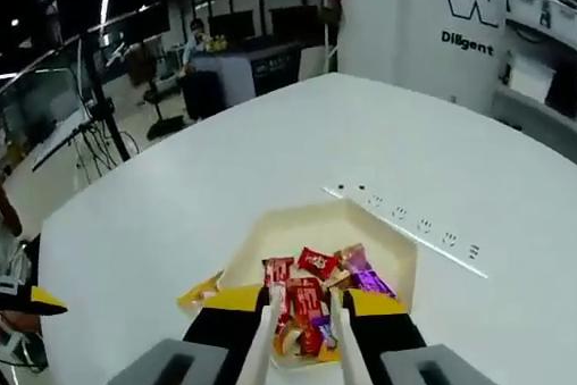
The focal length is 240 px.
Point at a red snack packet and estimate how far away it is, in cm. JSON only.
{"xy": [319, 265], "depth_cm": 25.7}
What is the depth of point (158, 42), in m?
3.242
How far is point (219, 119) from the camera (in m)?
0.645
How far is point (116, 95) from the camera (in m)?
3.037
